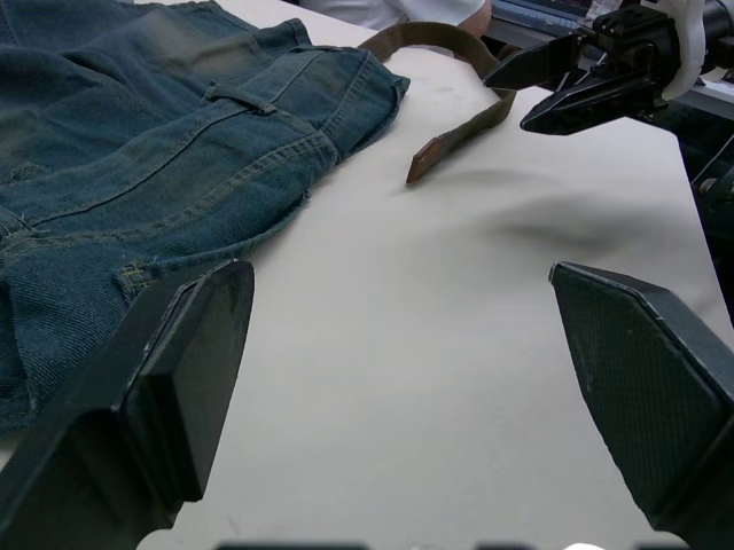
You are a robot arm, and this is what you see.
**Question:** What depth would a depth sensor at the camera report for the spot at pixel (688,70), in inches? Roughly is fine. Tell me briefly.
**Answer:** Estimated at 10 inches.

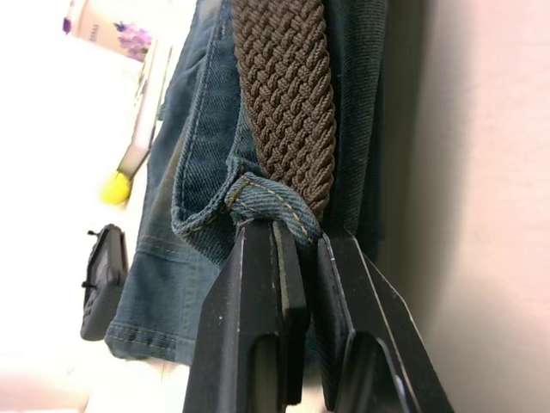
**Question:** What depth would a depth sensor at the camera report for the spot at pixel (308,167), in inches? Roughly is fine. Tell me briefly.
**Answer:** Estimated at 3 inches.

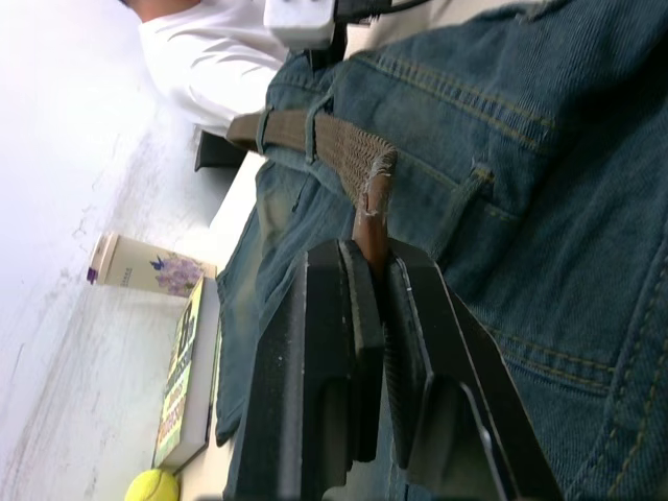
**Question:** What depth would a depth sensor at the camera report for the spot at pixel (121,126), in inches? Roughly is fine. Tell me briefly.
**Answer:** Estimated at 36 inches.

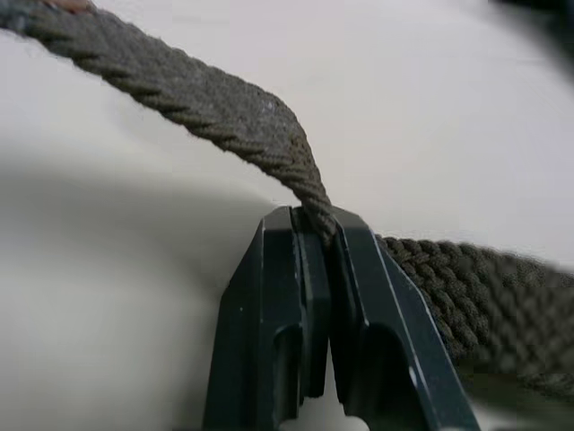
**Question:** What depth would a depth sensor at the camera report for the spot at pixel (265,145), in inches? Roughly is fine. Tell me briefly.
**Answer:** Estimated at 3 inches.

